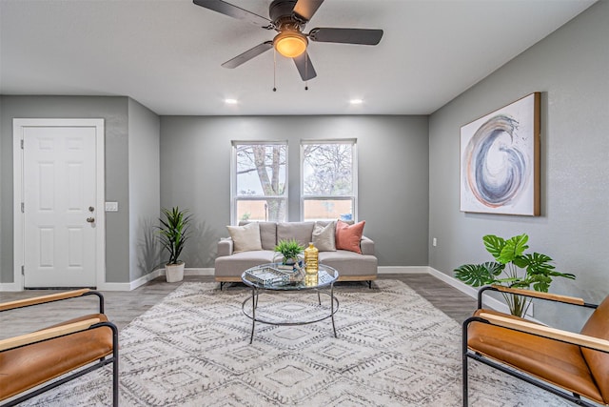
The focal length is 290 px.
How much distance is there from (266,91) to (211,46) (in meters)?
1.15

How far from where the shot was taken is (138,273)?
415 cm

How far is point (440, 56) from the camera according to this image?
283 cm

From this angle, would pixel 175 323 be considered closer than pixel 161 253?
Yes

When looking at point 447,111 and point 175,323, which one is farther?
point 447,111

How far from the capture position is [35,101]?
3.89 m

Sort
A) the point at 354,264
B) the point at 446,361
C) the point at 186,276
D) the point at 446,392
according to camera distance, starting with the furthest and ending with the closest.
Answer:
the point at 186,276, the point at 354,264, the point at 446,361, the point at 446,392

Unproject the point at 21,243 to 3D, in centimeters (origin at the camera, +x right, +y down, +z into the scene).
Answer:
(-376, 53, 390)

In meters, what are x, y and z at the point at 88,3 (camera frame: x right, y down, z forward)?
(-1.52, -1.41, 2.06)

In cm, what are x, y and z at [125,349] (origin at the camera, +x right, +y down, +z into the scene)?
(-142, 115, 232)

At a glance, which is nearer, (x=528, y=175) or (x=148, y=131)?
(x=528, y=175)

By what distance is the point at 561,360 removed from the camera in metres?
1.41

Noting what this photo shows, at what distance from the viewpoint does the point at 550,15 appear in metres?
2.21

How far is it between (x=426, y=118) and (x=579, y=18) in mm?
2610

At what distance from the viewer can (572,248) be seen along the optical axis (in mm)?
2279

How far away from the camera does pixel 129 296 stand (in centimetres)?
366

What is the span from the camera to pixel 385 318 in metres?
2.91

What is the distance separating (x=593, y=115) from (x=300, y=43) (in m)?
2.17

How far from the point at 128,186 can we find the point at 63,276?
150 centimetres

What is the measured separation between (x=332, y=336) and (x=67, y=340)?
1.83m

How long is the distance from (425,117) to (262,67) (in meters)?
2.99

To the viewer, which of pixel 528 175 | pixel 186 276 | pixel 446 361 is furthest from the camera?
pixel 186 276

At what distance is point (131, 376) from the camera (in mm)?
1972
